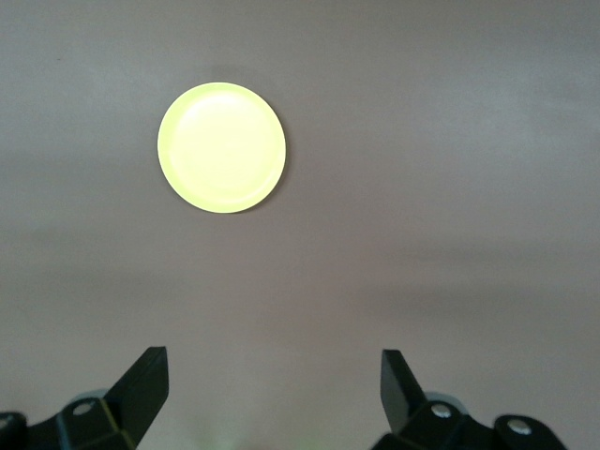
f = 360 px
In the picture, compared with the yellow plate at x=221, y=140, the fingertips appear lower.
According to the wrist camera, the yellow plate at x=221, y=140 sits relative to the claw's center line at 14.2 cm up.
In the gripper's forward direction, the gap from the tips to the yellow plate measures 38.6 cm.
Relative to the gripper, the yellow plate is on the left.
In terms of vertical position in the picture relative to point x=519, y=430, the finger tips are further up.
